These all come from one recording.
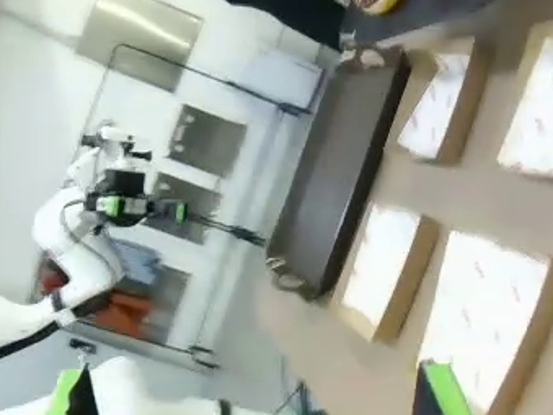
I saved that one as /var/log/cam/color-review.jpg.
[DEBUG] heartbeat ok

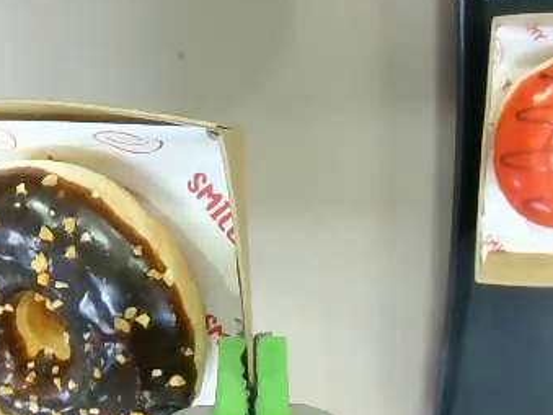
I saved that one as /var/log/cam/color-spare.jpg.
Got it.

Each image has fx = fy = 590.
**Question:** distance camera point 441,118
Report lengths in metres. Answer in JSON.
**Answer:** {"estimate_m": 0.31}

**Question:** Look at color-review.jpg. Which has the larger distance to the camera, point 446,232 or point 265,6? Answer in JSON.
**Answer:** {"estimate": "point 265,6"}

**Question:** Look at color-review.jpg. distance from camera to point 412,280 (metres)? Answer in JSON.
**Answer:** {"estimate_m": 0.60}

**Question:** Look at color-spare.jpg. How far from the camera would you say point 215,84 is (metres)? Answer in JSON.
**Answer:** {"estimate_m": 0.32}

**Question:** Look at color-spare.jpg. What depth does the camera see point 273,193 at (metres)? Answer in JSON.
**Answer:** {"estimate_m": 0.34}

